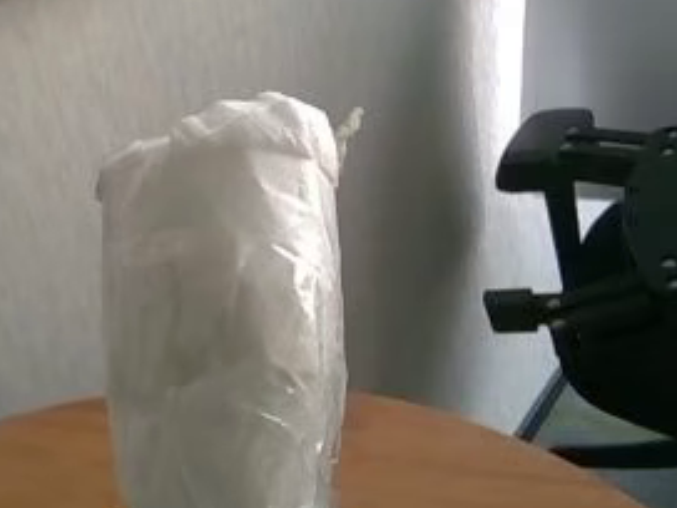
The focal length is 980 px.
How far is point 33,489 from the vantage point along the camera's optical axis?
20.66 inches

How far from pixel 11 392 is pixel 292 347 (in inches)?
23.12

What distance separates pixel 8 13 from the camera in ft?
2.12

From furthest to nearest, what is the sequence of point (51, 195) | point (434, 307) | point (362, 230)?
1. point (434, 307)
2. point (362, 230)
3. point (51, 195)

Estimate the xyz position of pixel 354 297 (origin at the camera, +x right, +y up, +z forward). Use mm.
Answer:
(15, -50, 1136)

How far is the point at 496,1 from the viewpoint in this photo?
1.37m

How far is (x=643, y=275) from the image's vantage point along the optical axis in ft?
1.23

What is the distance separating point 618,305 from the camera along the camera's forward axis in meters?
0.38

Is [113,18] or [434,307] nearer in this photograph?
[113,18]

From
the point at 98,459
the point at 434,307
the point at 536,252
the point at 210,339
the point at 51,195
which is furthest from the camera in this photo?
the point at 536,252

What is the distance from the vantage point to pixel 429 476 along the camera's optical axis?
500 mm

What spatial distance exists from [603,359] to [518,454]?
0.65 meters

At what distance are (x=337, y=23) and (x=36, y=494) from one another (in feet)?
2.12

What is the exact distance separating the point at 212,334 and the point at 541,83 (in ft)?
4.24

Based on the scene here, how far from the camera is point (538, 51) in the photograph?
1.38 m

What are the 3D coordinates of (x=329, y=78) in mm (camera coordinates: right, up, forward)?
(-12, 180, 1024)

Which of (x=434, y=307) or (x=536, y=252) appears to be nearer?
(x=434, y=307)

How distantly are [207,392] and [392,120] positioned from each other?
1.02 meters

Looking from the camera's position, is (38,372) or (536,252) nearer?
(38,372)

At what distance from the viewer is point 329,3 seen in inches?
39.58

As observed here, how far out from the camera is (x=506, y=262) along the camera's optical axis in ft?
5.05

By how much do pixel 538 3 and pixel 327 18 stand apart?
444 millimetres

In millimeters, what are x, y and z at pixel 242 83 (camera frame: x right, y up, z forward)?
(-89, 155, 892)
